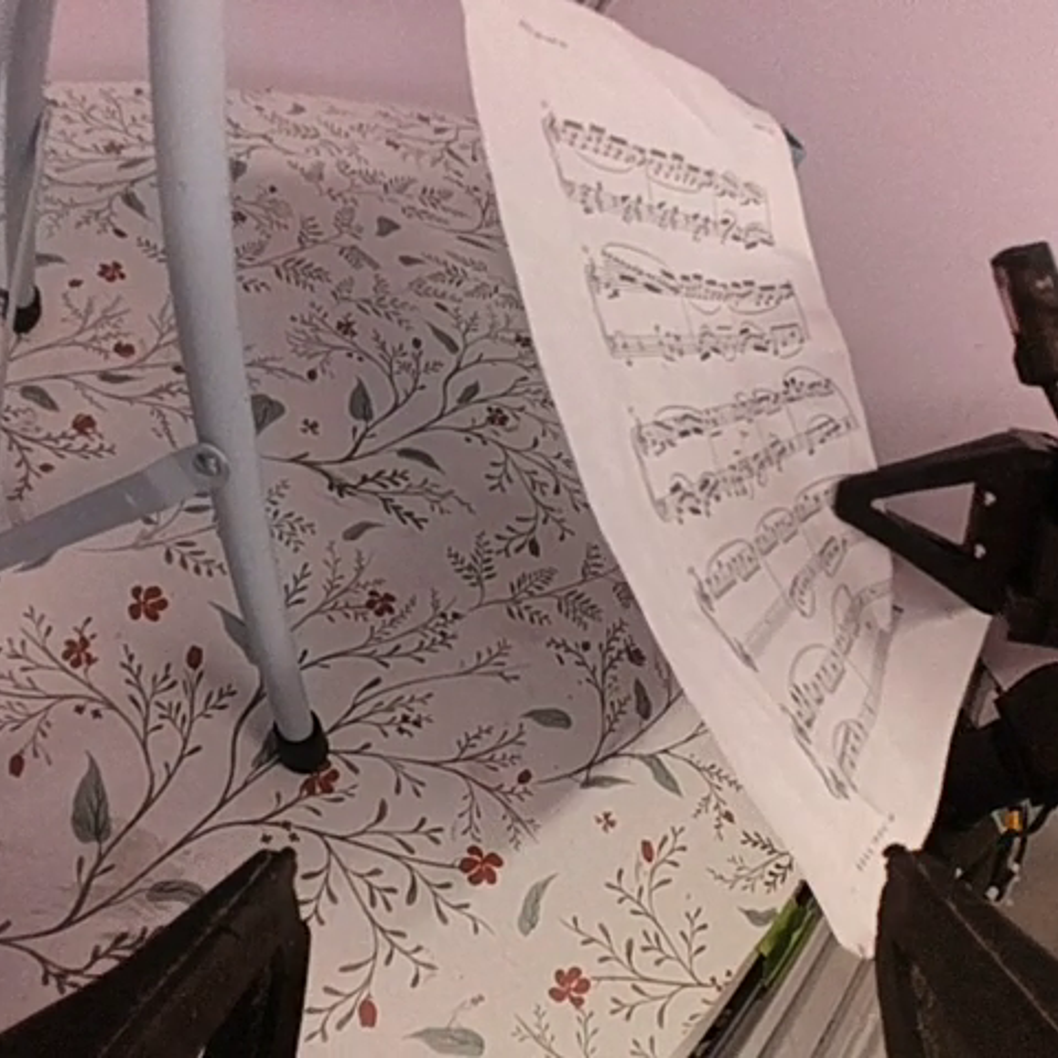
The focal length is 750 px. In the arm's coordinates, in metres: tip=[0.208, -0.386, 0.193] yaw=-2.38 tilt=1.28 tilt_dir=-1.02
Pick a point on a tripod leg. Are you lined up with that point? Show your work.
Tripod leg: pixel (223, 441)
Where the gripper would land if lowered straight down: (268, 985)
Gap right in the picture ≈ -0.069 m
Gap up in the picture ≈ 0.085 m
Picture right, in the arm's axes = (cos(yaw), sin(yaw)) = (cos(-2.38), sin(-2.38)) = (-0.724, -0.690)
Picture up, in the arm's axes = (-sin(yaw), cos(yaw)) = (0.690, -0.724)
Move = gap right * picture right + gap up * picture up = -0.069 * (-0.724, -0.690) + 0.085 * (0.690, -0.724) = (0.109, -0.014) m
Target = tip + move = (0.208, -0.386) + (0.109, -0.014) = (0.317, -0.400) m
Length of the move = sqrt(0.109^2 + (-0.014)^2) = 0.110 m
Lined up (within 0.02 m)? 0.110 >= 0.02, so no
